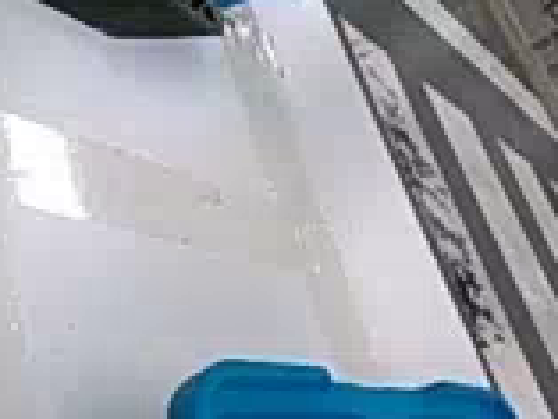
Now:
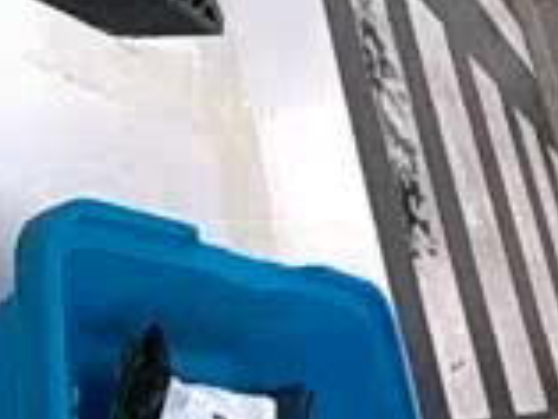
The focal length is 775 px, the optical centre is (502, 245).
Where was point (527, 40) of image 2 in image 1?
[551, 115]
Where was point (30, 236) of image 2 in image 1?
[180, 409]
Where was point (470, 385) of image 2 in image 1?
out of view
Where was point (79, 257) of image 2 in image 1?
out of view
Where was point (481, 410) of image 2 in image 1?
out of view
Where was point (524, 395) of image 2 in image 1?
out of view
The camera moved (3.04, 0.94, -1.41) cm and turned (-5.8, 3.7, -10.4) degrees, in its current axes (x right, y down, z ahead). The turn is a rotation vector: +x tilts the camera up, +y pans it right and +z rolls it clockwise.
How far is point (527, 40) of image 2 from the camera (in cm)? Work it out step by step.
In image 1: (551, 115)
Lens distortion: small
With the camera's turn undone = (551, 115) rotated by (5.8, -3.7, 10.4) degrees = (532, 40)
Shift in x = 532 - 527 = 5 px, too small to triangulate
Estimated depth ≈ 725.5 cm
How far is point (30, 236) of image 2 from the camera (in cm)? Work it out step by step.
In image 1: (180, 409)
Lens distortion: small
With the camera's turn undone = (180, 409) rotated by (5.8, -3.7, 10.4) degrees = (106, 267)
Shift in x = 106 - 30 = 76 px
Pixels from centre = 106 - 502 = -396 px
Depth = (focal length * move right - pixels from centre * move ahead) / shift = (775 * 3.04 - (-396) * (-1.41)) / 76 = (2356 - 558.36) / 76 = 1797.64 / 76 = 23.7 cm
